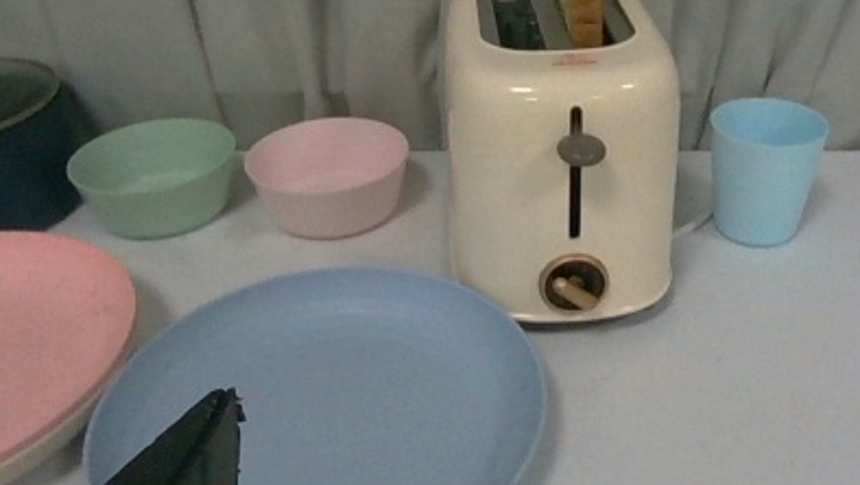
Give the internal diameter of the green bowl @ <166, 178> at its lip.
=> ~105 millimeters
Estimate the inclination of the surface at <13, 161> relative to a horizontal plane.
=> ~89°
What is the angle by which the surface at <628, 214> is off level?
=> ~87°
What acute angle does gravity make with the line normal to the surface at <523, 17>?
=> ~2°
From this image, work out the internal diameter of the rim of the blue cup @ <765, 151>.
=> ~67 millimeters
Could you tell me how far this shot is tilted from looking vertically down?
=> ~57°
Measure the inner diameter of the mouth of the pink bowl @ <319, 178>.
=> ~104 millimeters
